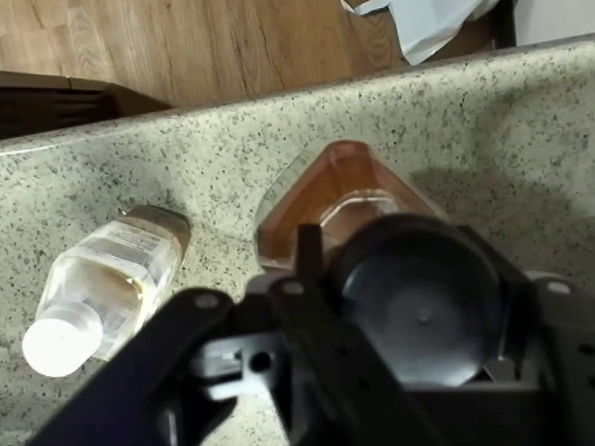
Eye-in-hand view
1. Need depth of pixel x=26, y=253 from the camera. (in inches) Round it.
~19 in
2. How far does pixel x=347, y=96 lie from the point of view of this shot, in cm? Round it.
~46 cm
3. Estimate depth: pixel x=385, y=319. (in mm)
~139 mm
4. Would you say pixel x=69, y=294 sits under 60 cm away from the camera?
yes
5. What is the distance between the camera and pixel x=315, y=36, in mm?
~1258 mm
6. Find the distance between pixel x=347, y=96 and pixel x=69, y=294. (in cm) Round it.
~27 cm
